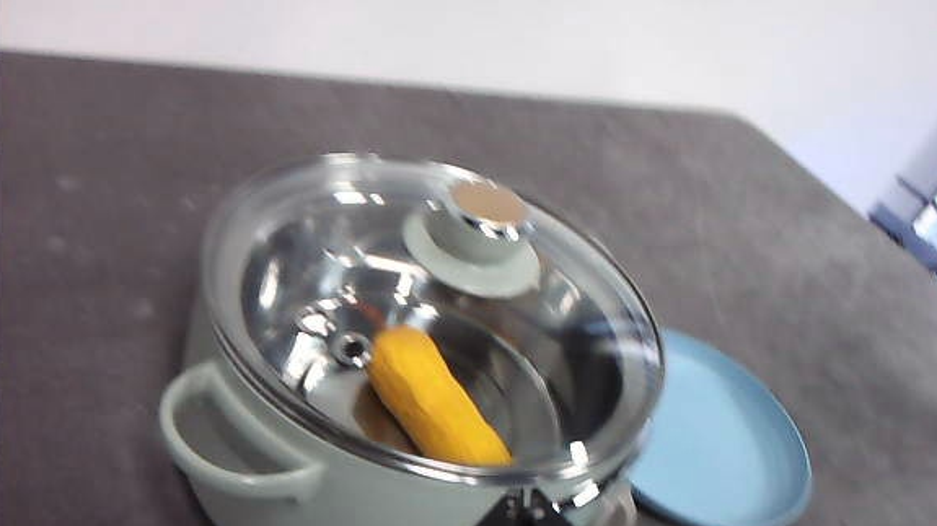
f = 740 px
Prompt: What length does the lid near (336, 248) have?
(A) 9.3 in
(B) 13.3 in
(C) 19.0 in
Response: (A)

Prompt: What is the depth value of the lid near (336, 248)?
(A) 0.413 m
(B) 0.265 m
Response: (A)

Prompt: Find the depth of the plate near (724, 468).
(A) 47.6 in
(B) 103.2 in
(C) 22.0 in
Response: (C)

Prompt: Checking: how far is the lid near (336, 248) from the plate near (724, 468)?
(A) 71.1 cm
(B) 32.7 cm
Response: (B)

